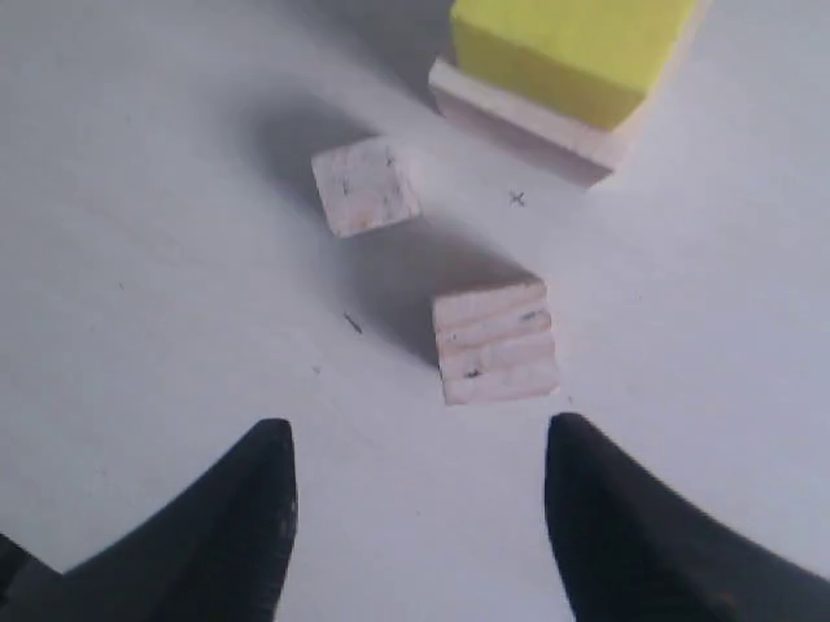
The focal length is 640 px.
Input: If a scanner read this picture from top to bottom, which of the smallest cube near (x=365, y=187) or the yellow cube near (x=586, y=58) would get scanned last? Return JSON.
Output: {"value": "the smallest cube"}
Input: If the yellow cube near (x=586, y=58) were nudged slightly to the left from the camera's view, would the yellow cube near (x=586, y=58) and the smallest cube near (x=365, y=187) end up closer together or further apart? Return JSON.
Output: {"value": "closer together"}
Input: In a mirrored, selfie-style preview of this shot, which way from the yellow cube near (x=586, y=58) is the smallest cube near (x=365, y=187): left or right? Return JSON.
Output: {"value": "right"}
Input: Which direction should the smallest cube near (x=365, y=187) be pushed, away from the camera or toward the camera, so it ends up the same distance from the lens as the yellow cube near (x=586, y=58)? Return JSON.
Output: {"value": "toward the camera"}
